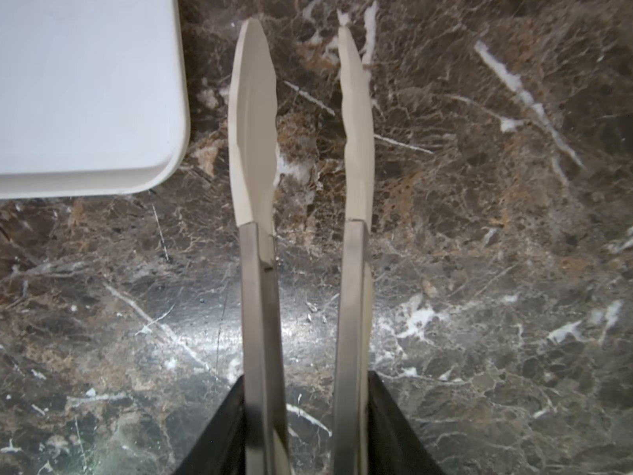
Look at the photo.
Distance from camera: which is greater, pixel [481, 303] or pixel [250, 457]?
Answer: pixel [481, 303]
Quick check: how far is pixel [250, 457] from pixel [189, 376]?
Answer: 5.0 inches
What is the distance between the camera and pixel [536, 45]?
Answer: 5.3 inches
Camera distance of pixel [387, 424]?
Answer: 2.8 inches
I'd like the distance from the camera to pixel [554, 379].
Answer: 6.9 inches
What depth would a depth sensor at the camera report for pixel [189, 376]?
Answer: 6.8 inches
